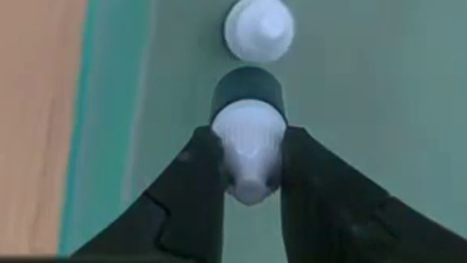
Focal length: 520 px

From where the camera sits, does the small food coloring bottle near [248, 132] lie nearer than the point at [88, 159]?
Yep
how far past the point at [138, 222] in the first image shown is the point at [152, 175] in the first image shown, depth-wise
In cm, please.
Roughly 10.2 cm farther from the camera.
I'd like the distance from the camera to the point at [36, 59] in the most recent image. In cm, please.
About 16.0 cm from the camera.
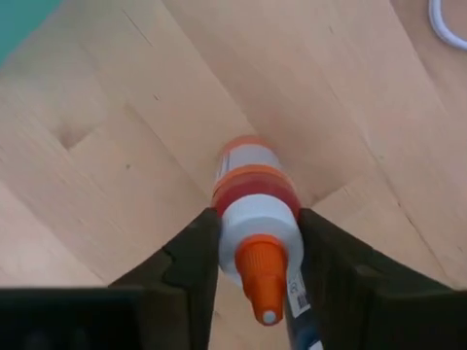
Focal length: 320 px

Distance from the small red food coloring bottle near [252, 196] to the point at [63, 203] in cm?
Just about 14.1 cm.
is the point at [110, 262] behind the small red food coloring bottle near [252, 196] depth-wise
Yep
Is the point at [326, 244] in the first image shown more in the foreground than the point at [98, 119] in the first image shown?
Yep
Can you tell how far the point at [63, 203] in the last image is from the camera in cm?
I'd estimate 19.3 cm.
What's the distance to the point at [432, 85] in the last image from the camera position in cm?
Depth: 17.7 cm.
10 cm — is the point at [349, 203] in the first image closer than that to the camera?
Yep
